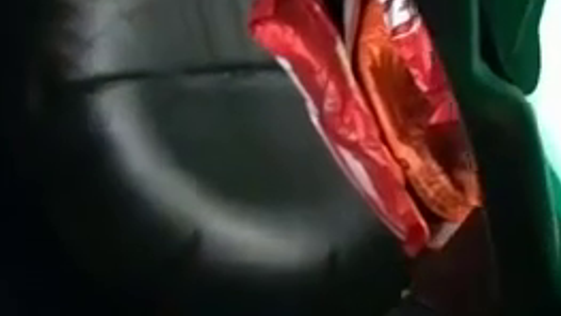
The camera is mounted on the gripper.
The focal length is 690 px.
(1) Find the distance between point x=129, y=56 and the camera. Measure in millimetres.
Solution: 192 millimetres
(2) Which has more distance from the camera: point x=257, y=248 or point x=434, y=9?
Solution: Point x=257, y=248
(3) Where along the depth axis is point x=50, y=302, counting from the camera? Measure in millimetres.
Solution: 197 millimetres
(4) More than 130 millimetres between the camera and point x=323, y=174?
Solution: Yes
(5) depth from camera for point x=24, y=124
Measure in millimetres.
Solution: 197 millimetres
(6) camera to point x=45, y=112 distance pls
Measure in millimetres.
Solution: 198 millimetres
(7) Estimate the real-world distance between point x=129, y=56 and point x=434, y=9. Measure in millimetres.
Solution: 138 millimetres
